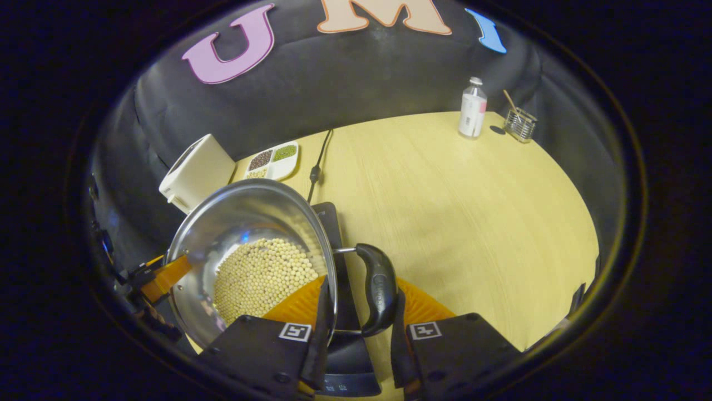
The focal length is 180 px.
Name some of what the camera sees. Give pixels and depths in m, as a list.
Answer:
- induction cooktop [339,262]: 0.210 m
- table [456,211]: 0.271 m

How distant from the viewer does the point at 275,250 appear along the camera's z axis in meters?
0.21

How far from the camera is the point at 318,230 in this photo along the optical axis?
0.449 feet

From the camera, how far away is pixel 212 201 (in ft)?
0.62

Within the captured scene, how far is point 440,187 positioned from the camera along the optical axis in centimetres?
30.6

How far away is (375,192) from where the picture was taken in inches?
12.81

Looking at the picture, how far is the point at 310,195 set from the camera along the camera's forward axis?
32.0 cm

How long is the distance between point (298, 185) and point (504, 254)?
42.0cm

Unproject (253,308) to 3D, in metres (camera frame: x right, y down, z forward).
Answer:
(-0.138, 0.157, 0.169)

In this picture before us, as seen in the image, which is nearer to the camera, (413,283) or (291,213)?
(291,213)

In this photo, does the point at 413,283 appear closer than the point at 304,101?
Yes

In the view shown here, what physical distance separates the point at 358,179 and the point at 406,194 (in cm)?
10.3

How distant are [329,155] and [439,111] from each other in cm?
40.4

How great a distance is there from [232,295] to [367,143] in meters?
0.45

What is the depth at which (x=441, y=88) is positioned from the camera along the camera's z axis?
38.5cm

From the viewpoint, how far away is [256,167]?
40.8 cm

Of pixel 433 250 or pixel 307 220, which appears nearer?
pixel 307 220

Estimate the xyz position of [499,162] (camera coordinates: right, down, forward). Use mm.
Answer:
(340, -115, 314)
